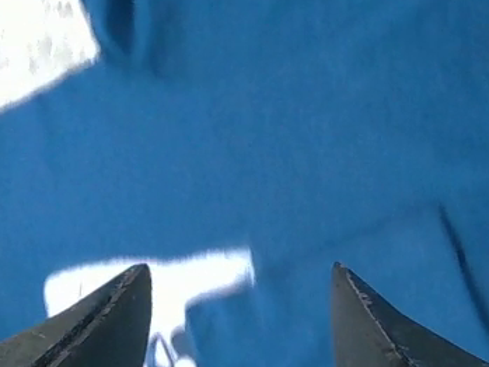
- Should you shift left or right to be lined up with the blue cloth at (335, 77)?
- To reach the blue cloth at (335, 77), the hand has to go right.
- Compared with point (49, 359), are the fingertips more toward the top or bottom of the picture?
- The fingertips are closer to the top edge than point (49, 359).
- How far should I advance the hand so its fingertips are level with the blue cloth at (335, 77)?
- The axial distance from the jaws to the blue cloth at (335, 77) is 13.4 centimetres.
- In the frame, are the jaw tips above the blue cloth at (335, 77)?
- No.
